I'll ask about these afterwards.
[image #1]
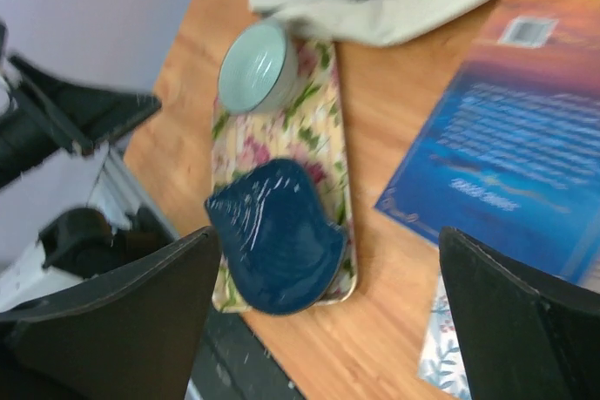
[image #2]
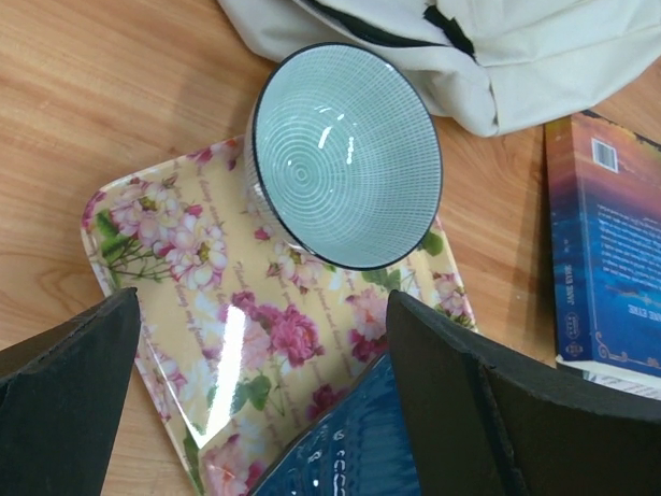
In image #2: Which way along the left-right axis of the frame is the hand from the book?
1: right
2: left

2

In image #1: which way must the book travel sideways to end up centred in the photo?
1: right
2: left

2

